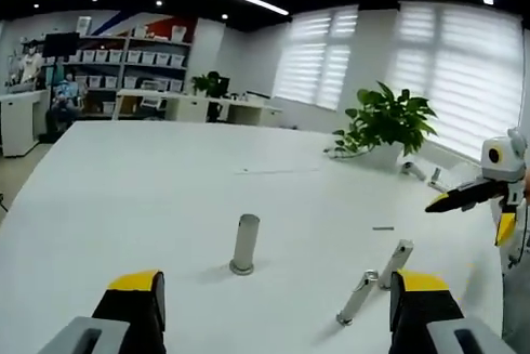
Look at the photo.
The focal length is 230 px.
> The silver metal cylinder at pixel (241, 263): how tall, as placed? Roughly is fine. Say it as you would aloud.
seven centimetres
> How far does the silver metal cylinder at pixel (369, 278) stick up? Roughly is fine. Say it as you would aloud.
six centimetres
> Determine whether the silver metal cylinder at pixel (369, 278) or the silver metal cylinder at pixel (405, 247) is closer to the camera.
the silver metal cylinder at pixel (369, 278)
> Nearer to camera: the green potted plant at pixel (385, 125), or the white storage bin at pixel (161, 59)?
the green potted plant
